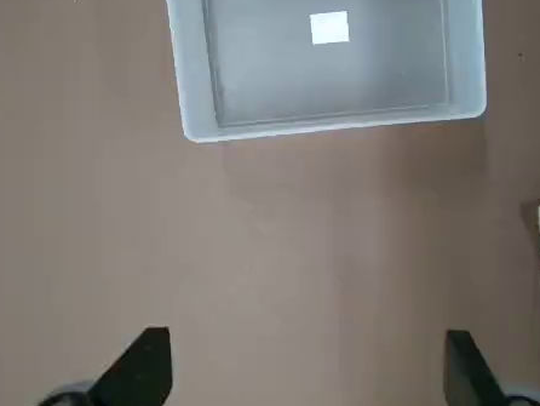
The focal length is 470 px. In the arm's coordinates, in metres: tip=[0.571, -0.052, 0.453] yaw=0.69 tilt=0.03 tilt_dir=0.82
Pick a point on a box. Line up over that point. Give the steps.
Box: at (323, 124)
Where the gripper would land: (326, 180)
Error right in the picture ≈ -0.003 m
Error up in the picture ≈ 0.072 m
Picture right, in the arm's axes = (cos(yaw), sin(yaw)) = (cos(0.69), sin(0.69)) = (0.771, 0.637)
Picture up, in the arm's axes = (-sin(yaw), cos(yaw)) = (-0.637, 0.771)
Move = error right × picture right + error up × picture up = -0.003 × (0.771, 0.637) + 0.072 × (-0.637, 0.771) = (-0.048, 0.054) m
Goal = tip + move = (0.571, -0.052) + (-0.048, 0.054) = (0.523, 0.002) m
Length of the move = √((-0.048)² + 0.054²) = 0.072 m
Lined up before the move (within 0.02 m)? 0.072 ≥ 0.02, so no
